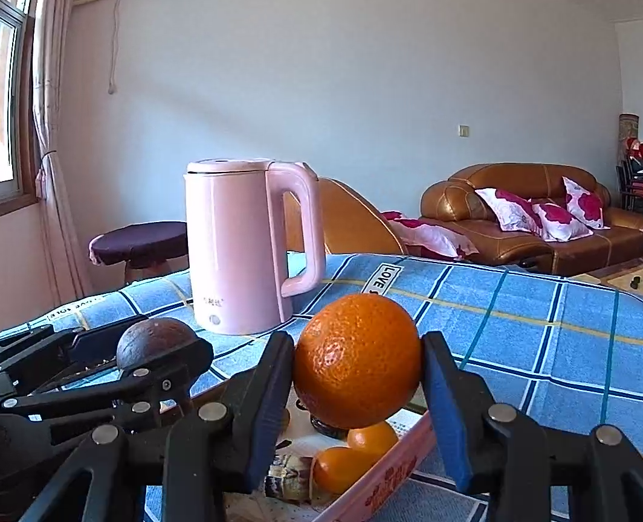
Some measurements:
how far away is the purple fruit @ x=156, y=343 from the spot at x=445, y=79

9.3 feet

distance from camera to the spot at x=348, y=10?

7.0 feet

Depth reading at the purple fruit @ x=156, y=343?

0.6 feet

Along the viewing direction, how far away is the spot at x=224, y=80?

6.8 feet

